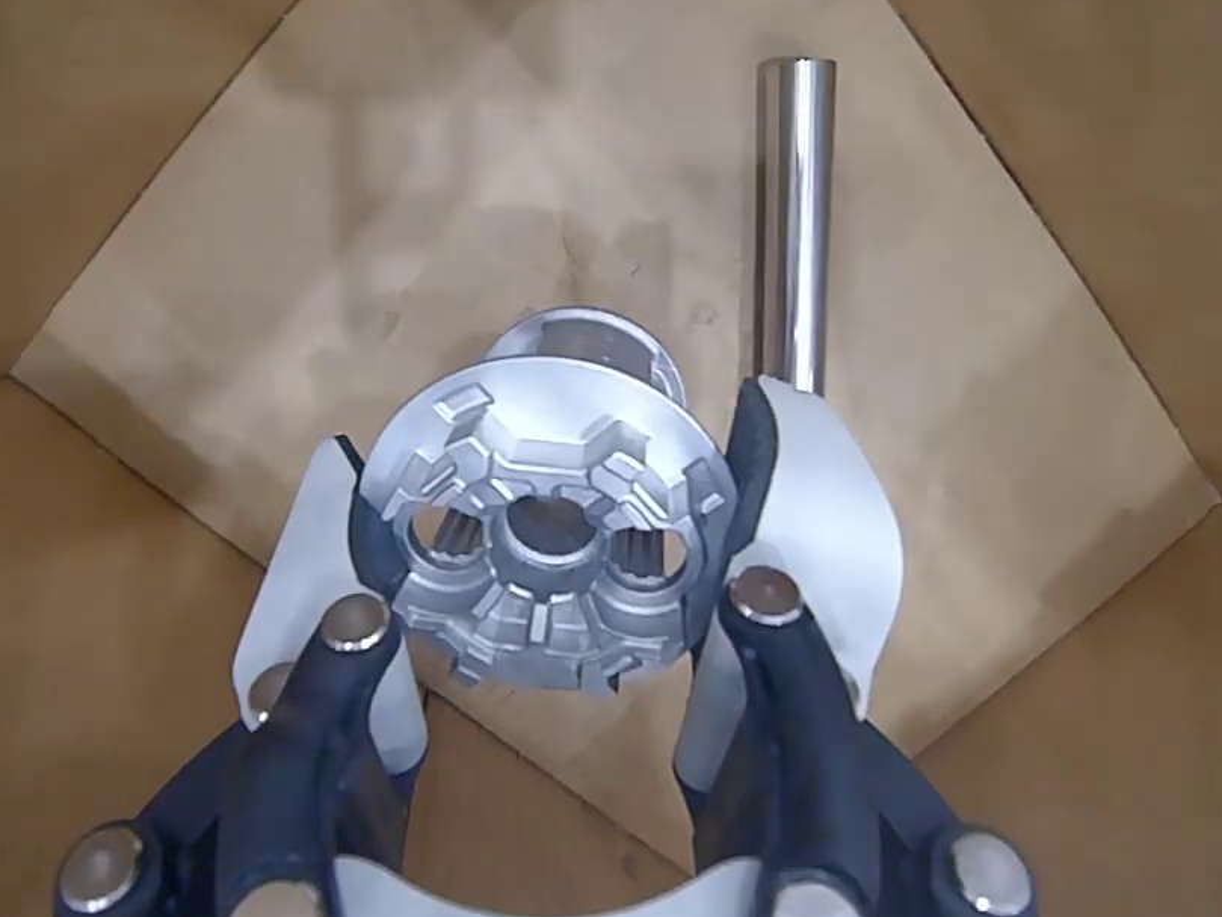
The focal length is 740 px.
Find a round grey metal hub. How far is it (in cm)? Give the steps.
Location: (564, 453)
Edges: (472, 365), (633, 675)
Size in pixels = √((633 - 472)² + (675 - 365)²) = 349 px
Real size ≈ 5.3 cm
Distance = focal length × real size / size in pixels = 740 × 5.3 / 349 = 11.2 cm
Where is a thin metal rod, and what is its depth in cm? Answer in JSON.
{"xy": [792, 88], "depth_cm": 17.7}
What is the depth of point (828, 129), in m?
0.181
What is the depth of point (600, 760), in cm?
24.4
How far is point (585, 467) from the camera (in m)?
0.105
